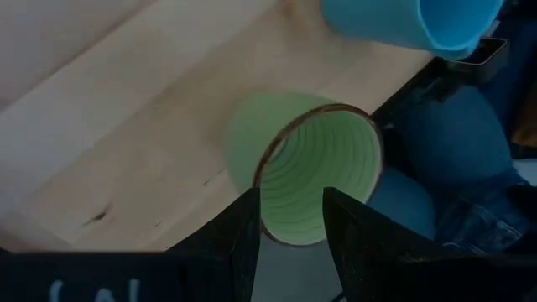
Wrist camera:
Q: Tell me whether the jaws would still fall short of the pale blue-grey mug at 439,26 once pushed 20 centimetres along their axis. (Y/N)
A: N
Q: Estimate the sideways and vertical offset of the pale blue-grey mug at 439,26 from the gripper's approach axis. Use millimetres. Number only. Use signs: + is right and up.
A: [+106, +75]
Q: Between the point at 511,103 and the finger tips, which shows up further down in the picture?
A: the finger tips
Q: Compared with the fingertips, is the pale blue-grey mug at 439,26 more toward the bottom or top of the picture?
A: top
